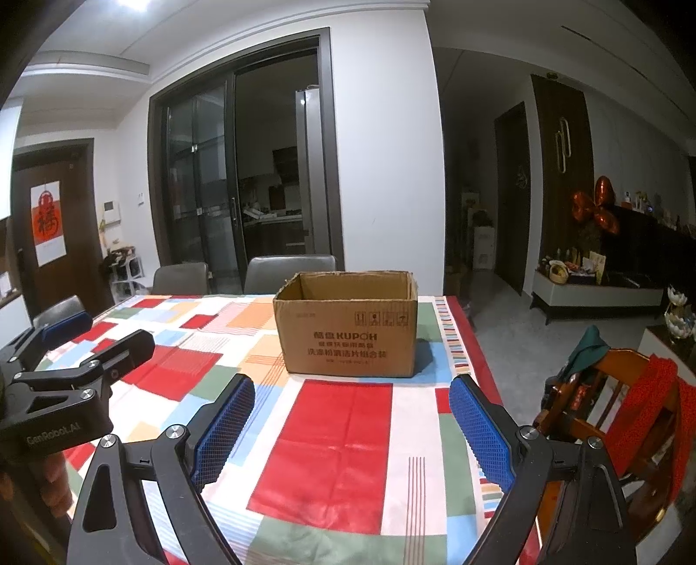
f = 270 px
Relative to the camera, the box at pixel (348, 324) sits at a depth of 42.3 cm.
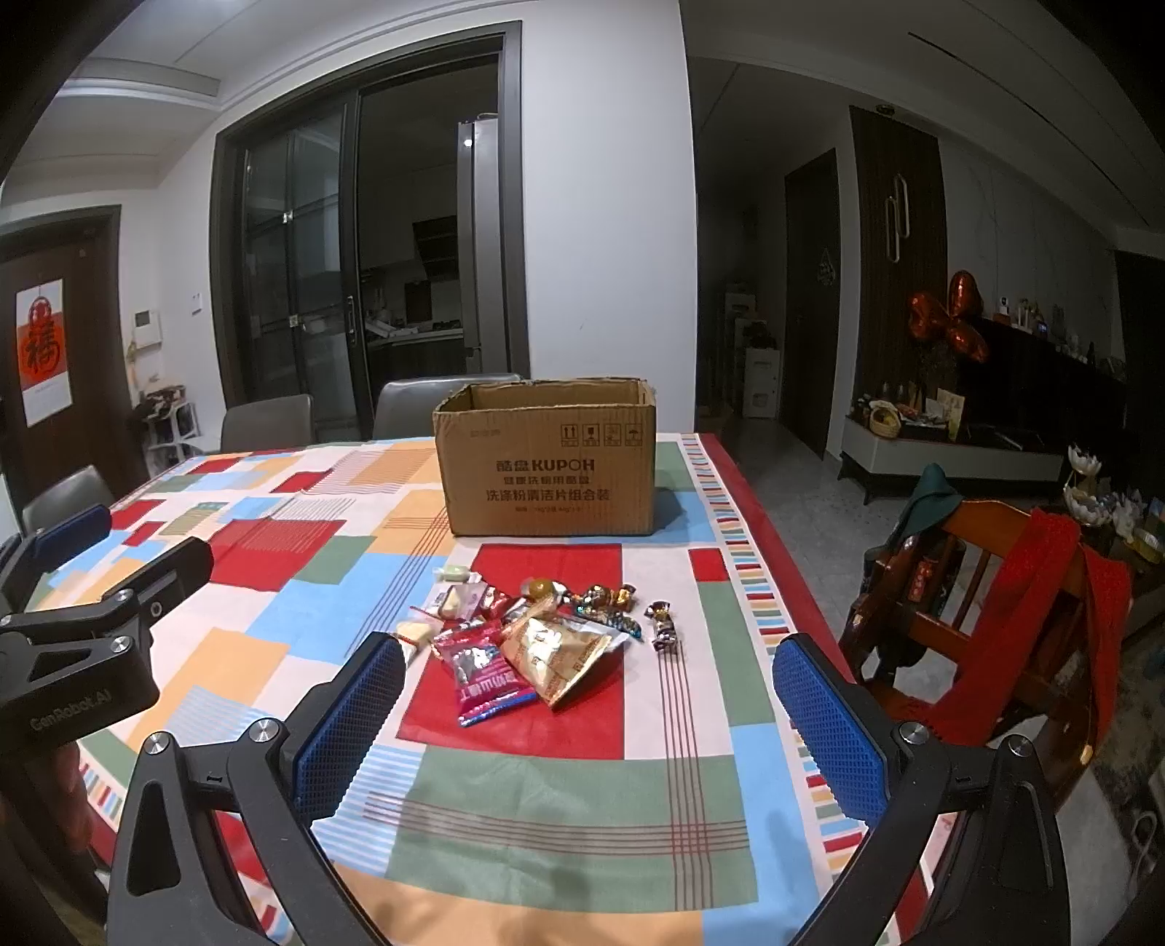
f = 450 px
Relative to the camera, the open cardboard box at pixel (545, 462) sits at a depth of 46.5 cm.
